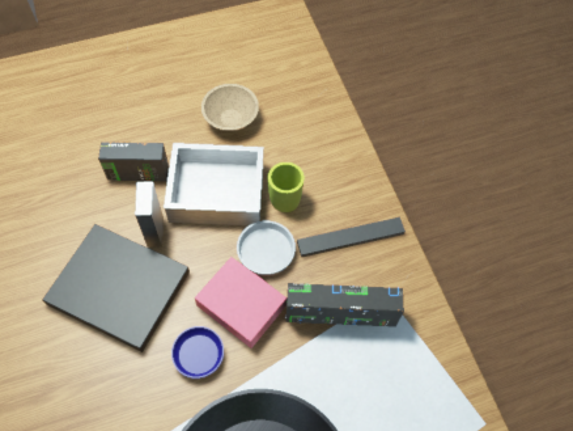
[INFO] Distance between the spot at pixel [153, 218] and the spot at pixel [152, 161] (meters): 0.107
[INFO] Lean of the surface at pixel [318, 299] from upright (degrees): 90
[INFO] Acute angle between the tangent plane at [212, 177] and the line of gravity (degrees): 90
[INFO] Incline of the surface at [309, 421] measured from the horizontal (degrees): 26
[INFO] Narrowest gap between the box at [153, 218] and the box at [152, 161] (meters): 0.058
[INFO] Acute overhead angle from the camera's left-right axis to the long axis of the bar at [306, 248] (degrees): 14
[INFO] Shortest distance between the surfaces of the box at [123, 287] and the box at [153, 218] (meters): 0.007
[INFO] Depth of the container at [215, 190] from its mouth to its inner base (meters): 0.038
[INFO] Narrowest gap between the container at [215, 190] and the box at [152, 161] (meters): 0.010
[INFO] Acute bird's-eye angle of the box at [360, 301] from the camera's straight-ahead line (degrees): 90
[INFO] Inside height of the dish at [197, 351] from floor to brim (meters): 0.013
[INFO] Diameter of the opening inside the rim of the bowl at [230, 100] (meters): 0.079
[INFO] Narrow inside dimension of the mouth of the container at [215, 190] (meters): 0.092
